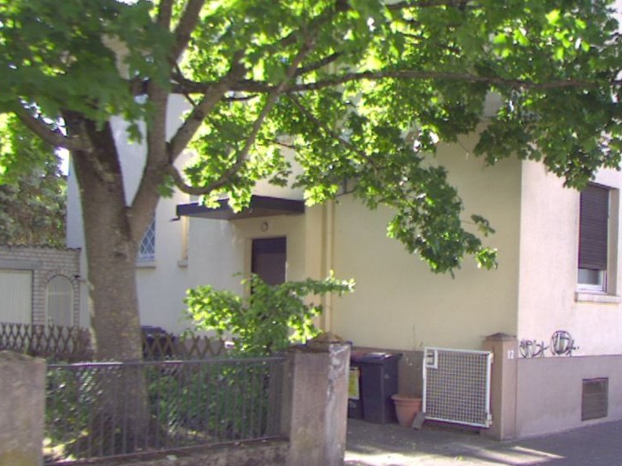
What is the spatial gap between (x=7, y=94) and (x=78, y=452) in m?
2.91

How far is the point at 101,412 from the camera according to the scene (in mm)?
6559

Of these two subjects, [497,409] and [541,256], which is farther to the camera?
[541,256]

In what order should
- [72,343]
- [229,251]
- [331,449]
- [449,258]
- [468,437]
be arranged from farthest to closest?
[72,343], [229,251], [449,258], [468,437], [331,449]

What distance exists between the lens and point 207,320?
9126mm

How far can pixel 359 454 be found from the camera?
885 centimetres

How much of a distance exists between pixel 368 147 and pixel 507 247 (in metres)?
2.14

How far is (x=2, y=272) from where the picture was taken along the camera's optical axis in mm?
16868

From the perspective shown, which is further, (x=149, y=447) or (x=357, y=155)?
(x=357, y=155)

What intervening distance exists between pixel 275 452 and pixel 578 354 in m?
5.67

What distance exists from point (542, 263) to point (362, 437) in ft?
10.6

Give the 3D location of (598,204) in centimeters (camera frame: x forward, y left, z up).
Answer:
(1218, -413, 37)

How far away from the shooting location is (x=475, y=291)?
10.9 meters

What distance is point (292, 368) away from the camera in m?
7.60

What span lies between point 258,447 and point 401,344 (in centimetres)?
486

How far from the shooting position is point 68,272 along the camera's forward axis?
17.8 meters

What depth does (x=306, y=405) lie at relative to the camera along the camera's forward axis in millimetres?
7640

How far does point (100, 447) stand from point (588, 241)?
8.09 m

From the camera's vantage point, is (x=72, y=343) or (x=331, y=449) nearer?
(x=331, y=449)

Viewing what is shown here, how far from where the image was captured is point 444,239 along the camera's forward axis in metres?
9.03

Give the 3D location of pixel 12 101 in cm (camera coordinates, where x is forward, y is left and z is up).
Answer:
(502, 175, 74)

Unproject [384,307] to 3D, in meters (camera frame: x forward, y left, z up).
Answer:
(11.98, -1.06, -1.04)

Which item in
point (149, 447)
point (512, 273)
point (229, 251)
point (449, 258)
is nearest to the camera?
point (149, 447)
